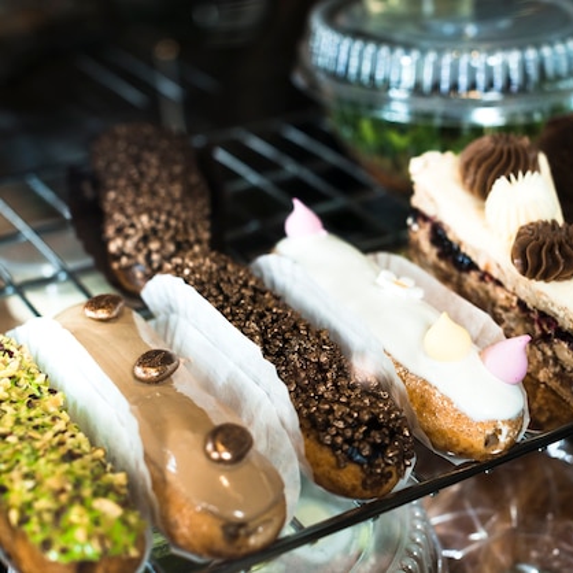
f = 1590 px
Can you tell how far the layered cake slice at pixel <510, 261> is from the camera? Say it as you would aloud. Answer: fifty-seven centimetres
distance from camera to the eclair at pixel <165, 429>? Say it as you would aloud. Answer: forty-nine centimetres
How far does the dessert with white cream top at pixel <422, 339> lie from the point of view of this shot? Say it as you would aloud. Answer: fifty-four centimetres
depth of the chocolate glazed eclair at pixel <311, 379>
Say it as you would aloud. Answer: fifty-two centimetres
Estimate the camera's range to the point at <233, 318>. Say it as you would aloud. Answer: fifty-four centimetres
